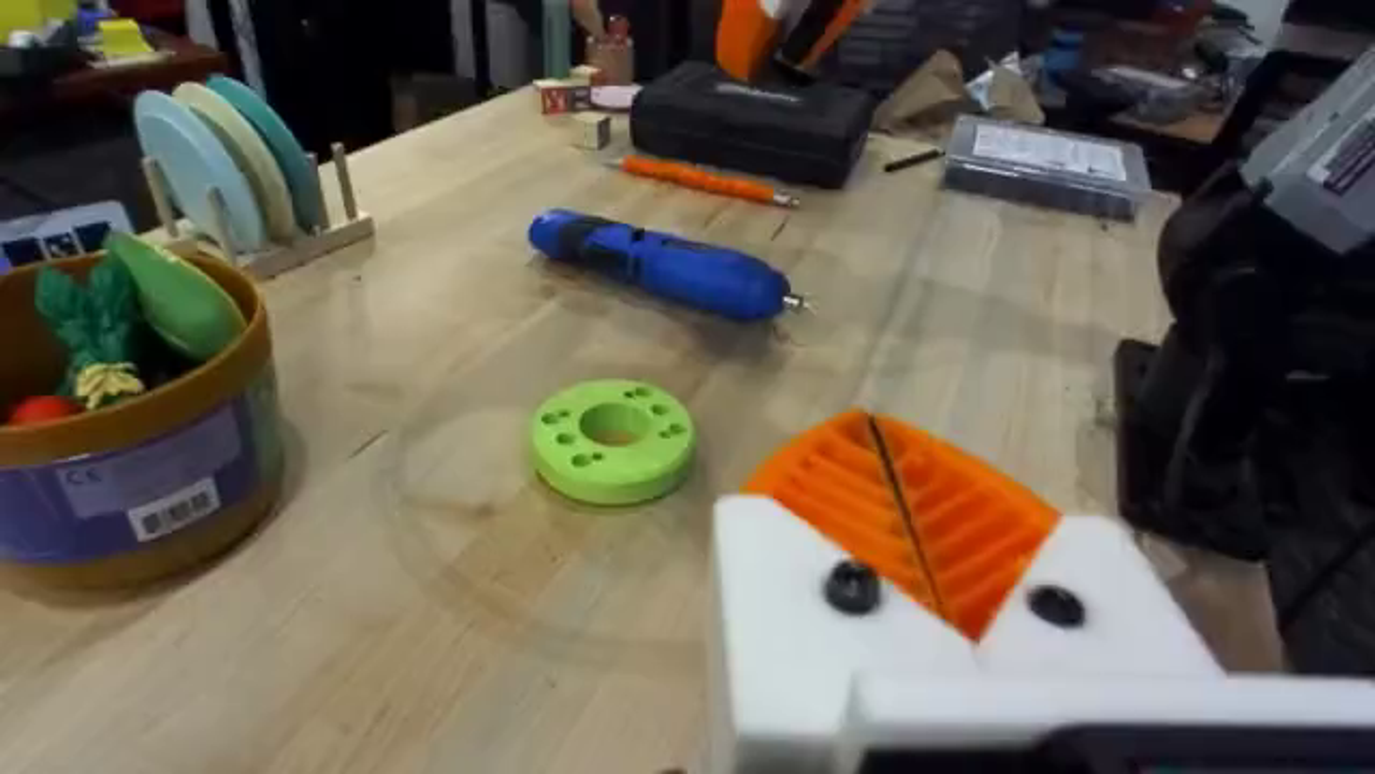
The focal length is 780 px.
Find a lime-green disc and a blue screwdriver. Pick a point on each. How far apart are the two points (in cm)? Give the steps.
Lime-green disc: pixel (613, 439), depth ≈ 43.3 cm
Blue screwdriver: pixel (656, 265), depth ≈ 55.1 cm
Offset in the image plane ≈ 11.8 cm
Depth offset = 55.1 - 43.3 = 11.8 cm
Straight-line distance = √(offset in the image plane² + depth offset²) = √(11.8² + 11.8²) = 16.7 cm
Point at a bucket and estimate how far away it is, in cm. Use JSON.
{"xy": [151, 461], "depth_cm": 29.9}
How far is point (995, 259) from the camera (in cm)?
67.7
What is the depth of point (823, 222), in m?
0.71
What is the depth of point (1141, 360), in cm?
53.4
